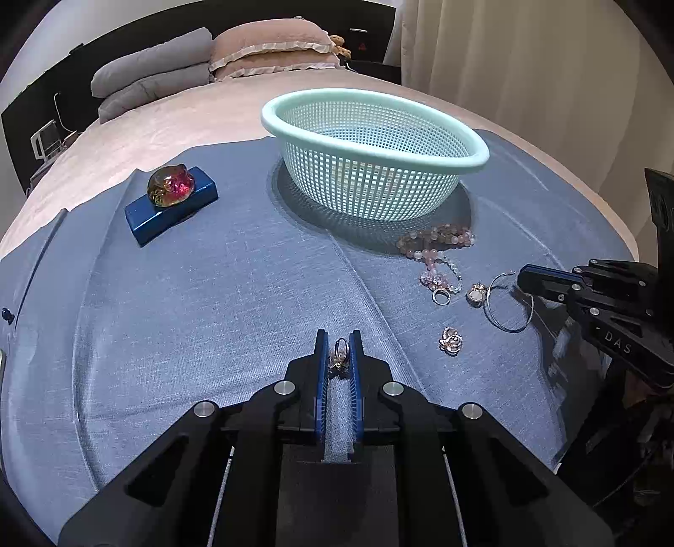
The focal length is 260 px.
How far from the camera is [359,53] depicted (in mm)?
1298

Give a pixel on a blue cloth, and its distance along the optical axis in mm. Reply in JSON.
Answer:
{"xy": [210, 303], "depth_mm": 155}

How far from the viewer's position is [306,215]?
0.214 metres

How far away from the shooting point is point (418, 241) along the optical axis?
0.203 m

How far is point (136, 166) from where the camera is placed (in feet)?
0.934

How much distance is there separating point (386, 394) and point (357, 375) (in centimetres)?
1.5

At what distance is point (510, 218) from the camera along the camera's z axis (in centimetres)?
24.5

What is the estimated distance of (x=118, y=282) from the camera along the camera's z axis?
0.157 meters

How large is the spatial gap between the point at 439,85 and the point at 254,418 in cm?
169.1

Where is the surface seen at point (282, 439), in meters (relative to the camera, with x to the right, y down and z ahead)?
(-0.015, 0.046, 0.061)

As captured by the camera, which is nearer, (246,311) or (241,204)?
(246,311)

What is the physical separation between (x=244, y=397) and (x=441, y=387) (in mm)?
108

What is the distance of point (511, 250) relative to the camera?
0.210 m

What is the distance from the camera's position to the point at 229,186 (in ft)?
0.769

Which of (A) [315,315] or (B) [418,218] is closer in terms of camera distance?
(A) [315,315]

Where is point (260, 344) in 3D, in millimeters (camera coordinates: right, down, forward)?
(-42, 40, 141)

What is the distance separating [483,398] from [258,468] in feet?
0.444

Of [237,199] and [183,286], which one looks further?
[237,199]

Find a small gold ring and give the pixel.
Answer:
(339, 354)
